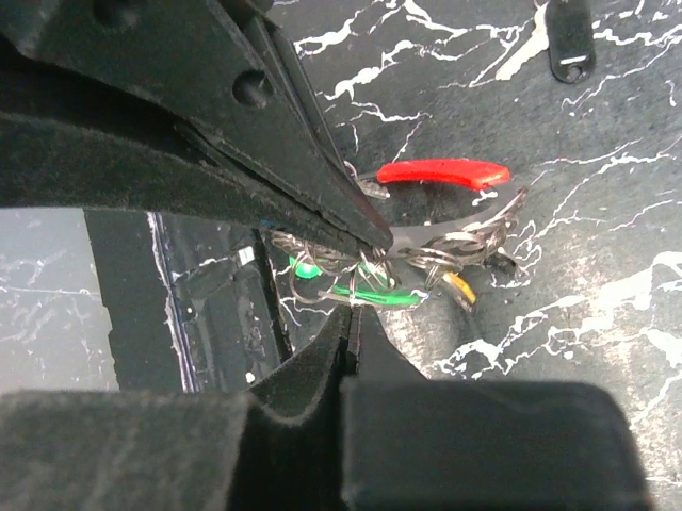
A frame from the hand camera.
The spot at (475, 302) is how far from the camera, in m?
0.237
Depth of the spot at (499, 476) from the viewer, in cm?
2.9
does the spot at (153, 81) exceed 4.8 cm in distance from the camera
Yes
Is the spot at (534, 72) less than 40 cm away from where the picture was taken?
Yes
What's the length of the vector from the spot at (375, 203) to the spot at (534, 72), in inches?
4.3
